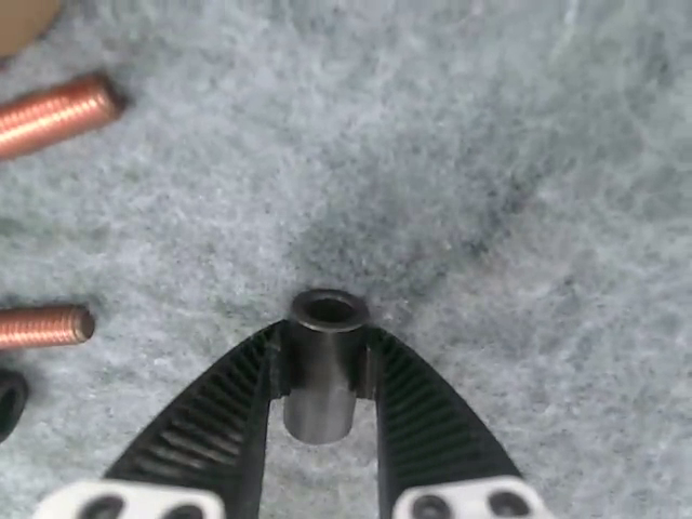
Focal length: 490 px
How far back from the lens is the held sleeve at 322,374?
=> roughly 4.4 in
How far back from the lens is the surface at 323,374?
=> roughly 4.4 in
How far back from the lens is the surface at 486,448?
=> roughly 3.4 in
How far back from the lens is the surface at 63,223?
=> roughly 4.5 in
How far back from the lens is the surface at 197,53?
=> roughly 3.9 in
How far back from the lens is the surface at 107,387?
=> roughly 5.2 in
